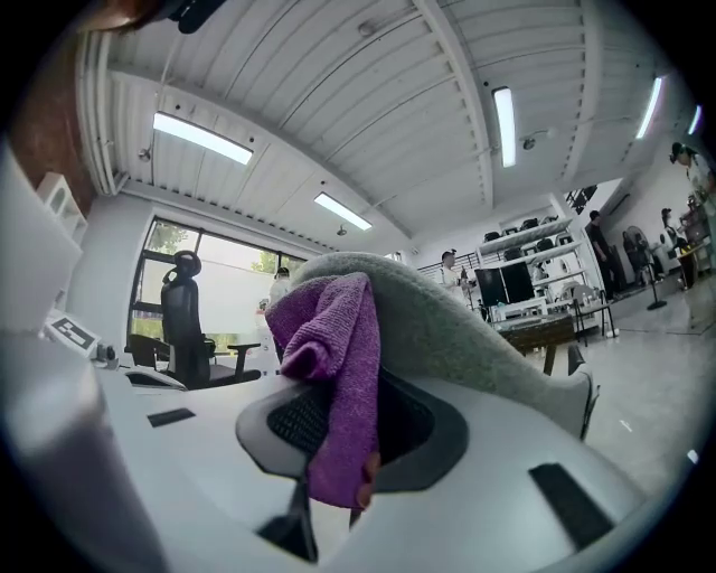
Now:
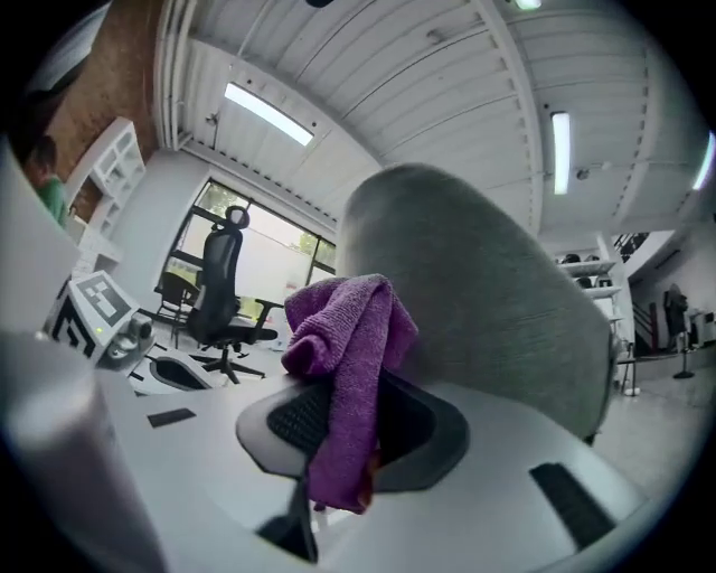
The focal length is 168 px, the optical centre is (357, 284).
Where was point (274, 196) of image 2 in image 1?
[224, 221]
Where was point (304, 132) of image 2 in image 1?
[242, 150]
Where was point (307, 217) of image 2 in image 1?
[262, 236]
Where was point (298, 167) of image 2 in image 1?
[242, 186]
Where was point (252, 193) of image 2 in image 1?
[201, 222]
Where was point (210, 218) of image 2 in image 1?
[163, 260]
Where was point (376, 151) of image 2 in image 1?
[320, 156]
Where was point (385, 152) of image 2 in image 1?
[330, 156]
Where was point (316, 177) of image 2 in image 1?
[263, 193]
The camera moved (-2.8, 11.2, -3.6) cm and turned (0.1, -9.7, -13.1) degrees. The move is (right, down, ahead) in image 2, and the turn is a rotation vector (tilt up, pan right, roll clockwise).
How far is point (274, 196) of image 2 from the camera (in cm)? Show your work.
Same point in image 1: (224, 221)
Lens distortion: too large to triangulate
Depth ~ 297.8 cm
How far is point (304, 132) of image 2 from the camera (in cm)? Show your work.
Same point in image 1: (242, 150)
Lens distortion: too large to triangulate
Depth ~ 155.5 cm
